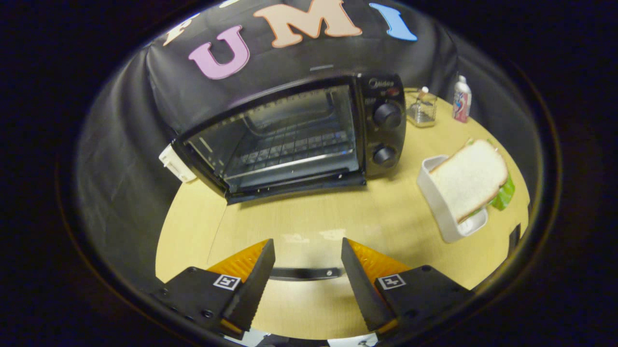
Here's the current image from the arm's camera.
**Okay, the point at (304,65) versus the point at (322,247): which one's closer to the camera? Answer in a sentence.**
Measured from the camera, the closer of the point at (304,65) and the point at (322,247) is the point at (322,247).

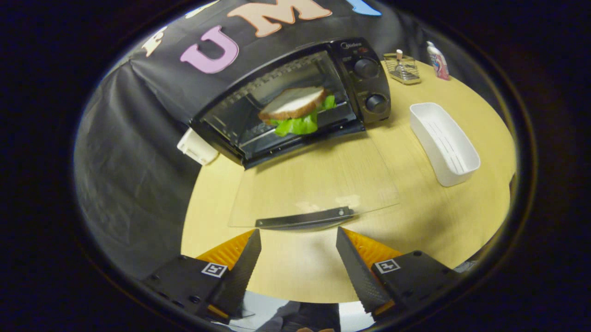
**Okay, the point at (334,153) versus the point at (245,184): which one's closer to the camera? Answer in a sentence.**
Measured from the camera, the closer of the point at (334,153) and the point at (245,184) is the point at (334,153).

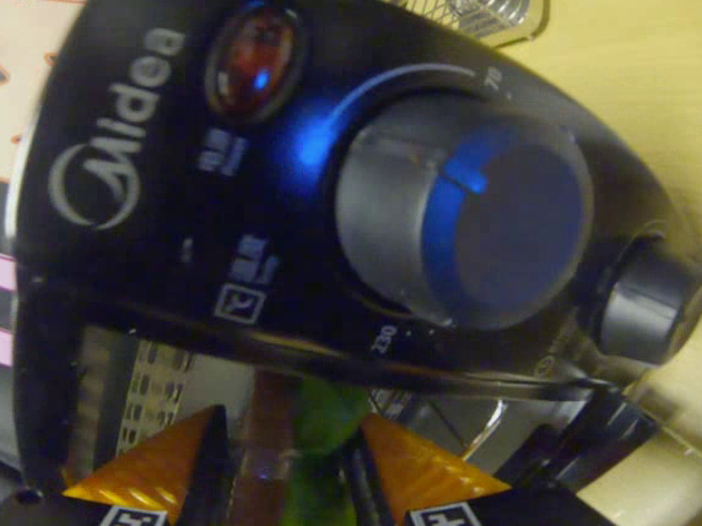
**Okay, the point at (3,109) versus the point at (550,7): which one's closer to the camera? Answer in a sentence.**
Measured from the camera, the closer of the point at (3,109) and the point at (550,7) is the point at (550,7).

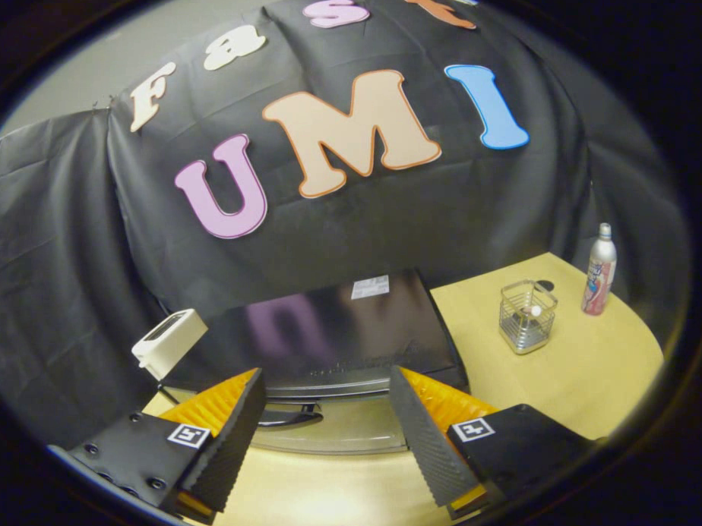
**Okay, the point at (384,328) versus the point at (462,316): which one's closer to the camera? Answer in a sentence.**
Measured from the camera, the closer of the point at (384,328) and the point at (462,316) is the point at (384,328).

